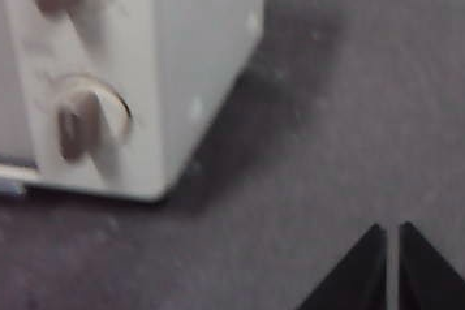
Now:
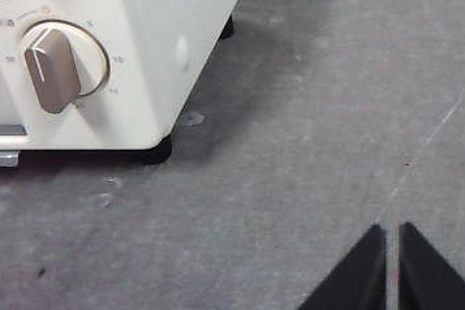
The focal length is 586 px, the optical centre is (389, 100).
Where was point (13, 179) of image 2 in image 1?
[14, 206]
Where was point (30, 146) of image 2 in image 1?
[40, 183]
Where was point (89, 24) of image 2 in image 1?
[119, 86]
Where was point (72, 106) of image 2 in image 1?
[88, 156]
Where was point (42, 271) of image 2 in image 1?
[32, 305]
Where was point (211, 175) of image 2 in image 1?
[202, 227]
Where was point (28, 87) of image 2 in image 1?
[51, 134]
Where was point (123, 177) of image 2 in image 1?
[118, 218]
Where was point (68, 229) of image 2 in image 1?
[62, 265]
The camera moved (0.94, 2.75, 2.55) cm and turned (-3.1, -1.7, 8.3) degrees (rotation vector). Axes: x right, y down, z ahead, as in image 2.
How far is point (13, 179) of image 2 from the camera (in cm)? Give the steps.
Match in image 1: (14, 206)
Lens distortion: small
Without the rotation = (14, 206) rotated by (3.1, 1.7, -8.3) degrees = (58, 222)
Parallax in x = 58 - 13 = 45 px
Pixels from centre = 58 - 389 = -331 px
Depth = (focal length · move right - pixels from centre · move ahead) / parallax = (586 · 0.94 - (-331) · 2.55) / 45 = (550.84 - (-844.05)) / 45 = 1394.89 / 45 = 31.0 cm
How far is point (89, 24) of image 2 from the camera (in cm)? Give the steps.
Match in image 1: (119, 86)
Lens distortion: small
Without the rotation = (119, 86) rotated by (3.1, 1.7, -8.3) degrees = (138, 92)
Parallax in y = 92 - 24 = 68 px
Pixels from centre = 92 - 100 = -8 px
Depth = (focal length · move down - pixels from centre · move ahead) / parallax = (586 · 2.75 - (-8) · 2.55) / 68 = (1611.5 - (-20.4)) / 68 = 1631.9 / 68 = 24.0 cm
